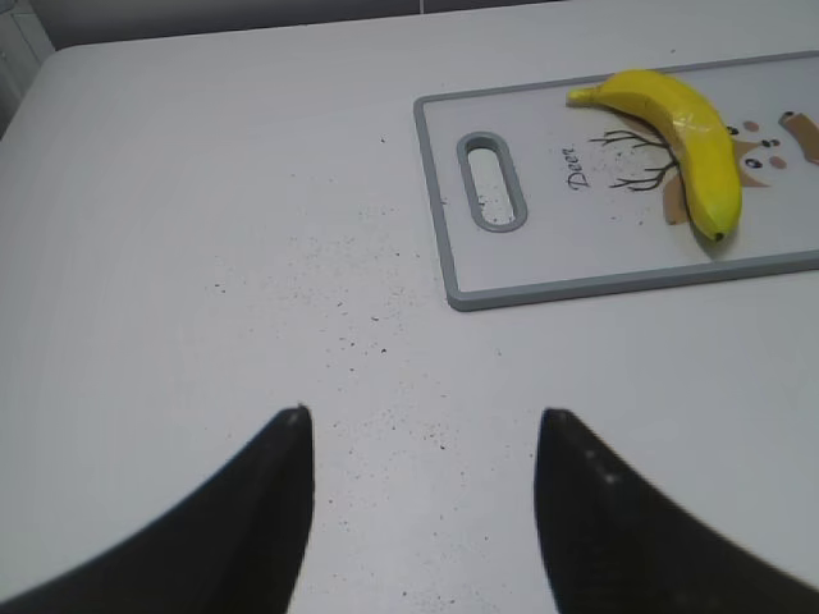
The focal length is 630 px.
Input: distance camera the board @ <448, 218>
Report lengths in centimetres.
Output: 45.3 centimeters.
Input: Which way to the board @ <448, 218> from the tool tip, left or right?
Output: Right.
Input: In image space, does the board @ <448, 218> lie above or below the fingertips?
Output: Above.
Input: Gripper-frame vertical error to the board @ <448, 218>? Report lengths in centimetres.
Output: Down by 3.9 centimeters.
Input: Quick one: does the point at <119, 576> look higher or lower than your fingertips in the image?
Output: Lower.
